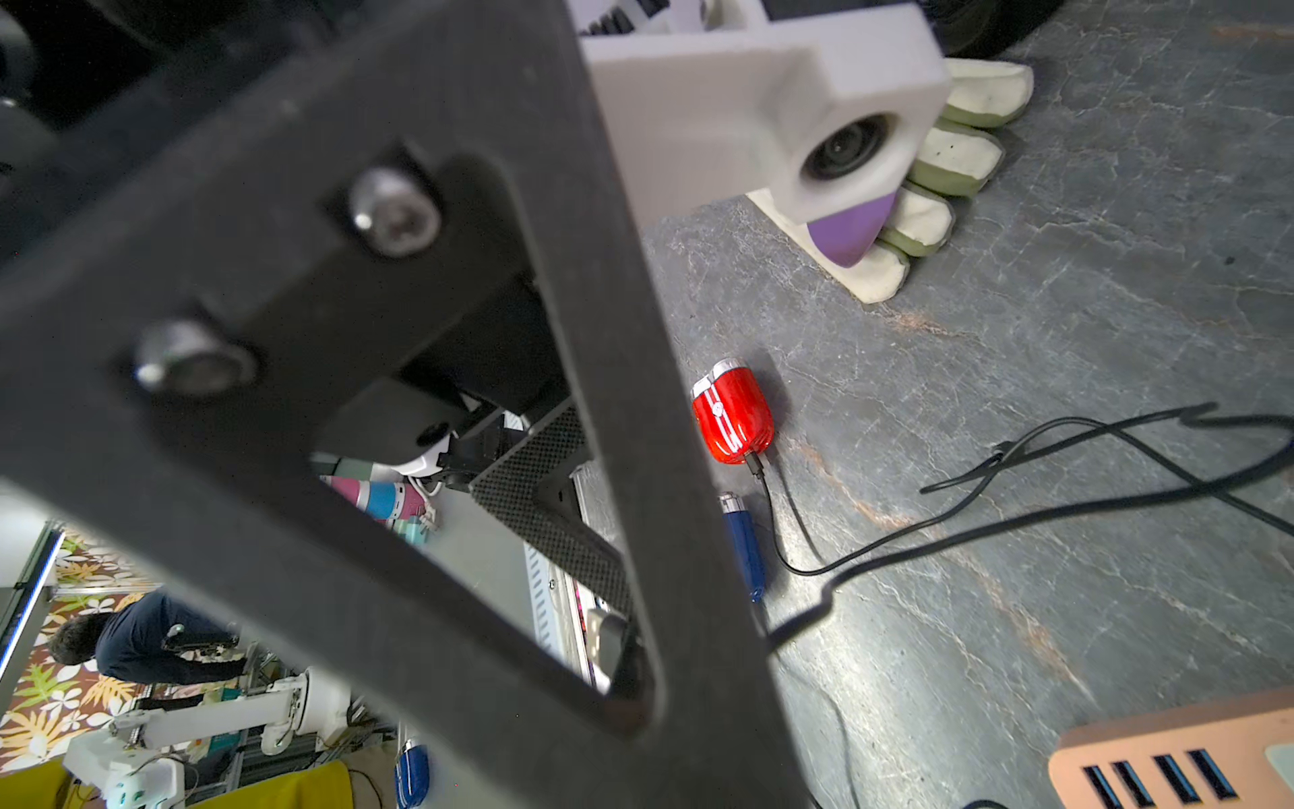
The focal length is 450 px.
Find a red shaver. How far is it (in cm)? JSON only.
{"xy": [730, 406], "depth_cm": 32.9}
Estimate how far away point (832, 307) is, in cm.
32.0
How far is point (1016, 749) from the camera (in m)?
0.206
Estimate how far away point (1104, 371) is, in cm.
21.0
